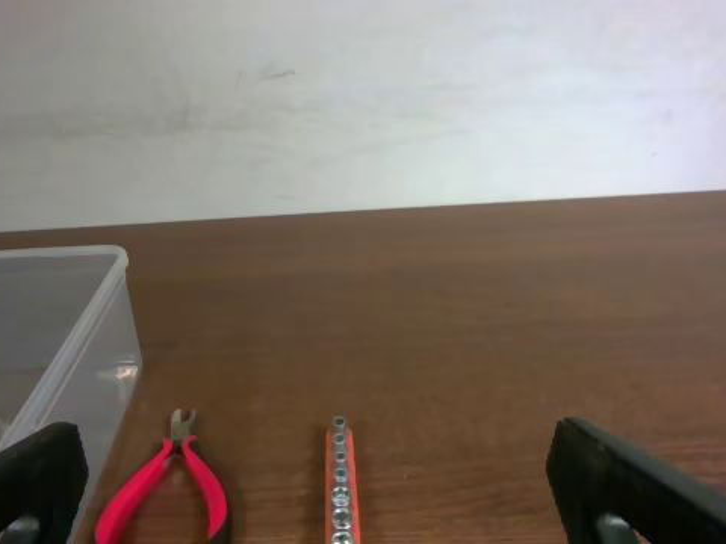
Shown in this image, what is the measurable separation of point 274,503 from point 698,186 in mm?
658

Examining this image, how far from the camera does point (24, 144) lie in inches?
22.05

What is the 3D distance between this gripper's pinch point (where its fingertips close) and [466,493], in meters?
0.216

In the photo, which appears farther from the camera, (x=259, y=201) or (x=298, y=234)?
(x=259, y=201)

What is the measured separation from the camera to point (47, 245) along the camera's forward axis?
56.7 cm

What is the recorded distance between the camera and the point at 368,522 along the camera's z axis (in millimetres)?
262

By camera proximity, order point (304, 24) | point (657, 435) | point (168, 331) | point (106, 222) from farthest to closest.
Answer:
1. point (106, 222)
2. point (304, 24)
3. point (168, 331)
4. point (657, 435)

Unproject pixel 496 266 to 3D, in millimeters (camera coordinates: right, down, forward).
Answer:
(132, -5, 503)

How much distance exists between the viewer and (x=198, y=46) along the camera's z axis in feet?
1.743

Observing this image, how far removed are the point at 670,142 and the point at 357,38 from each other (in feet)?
1.324

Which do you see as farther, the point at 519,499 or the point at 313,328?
the point at 313,328

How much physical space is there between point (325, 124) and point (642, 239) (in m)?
0.370

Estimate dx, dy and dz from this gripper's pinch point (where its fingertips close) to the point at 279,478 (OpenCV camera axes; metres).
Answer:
(-0.041, 0.088, 0.191)

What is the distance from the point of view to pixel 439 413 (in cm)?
33.1

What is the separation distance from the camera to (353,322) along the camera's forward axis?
0.421 metres

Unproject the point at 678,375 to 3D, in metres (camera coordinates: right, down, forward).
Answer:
(0.221, 0.073, 0.363)

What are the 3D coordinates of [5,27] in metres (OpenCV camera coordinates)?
(-0.391, -0.268, 0.502)

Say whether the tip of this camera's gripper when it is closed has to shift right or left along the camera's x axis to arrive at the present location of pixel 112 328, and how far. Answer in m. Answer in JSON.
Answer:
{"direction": "left", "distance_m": 0.151}

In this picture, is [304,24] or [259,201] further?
[259,201]

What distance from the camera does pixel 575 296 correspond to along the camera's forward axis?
1.481ft

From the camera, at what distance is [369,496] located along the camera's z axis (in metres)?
0.276

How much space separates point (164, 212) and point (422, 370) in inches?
16.40

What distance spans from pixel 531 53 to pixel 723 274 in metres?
0.301

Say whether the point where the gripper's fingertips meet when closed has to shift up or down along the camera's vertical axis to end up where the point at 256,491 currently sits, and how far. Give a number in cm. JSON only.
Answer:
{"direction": "down", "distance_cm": 9.3}

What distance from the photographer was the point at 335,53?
21.63 inches

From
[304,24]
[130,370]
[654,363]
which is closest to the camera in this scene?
[130,370]

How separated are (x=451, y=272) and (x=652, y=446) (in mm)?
229
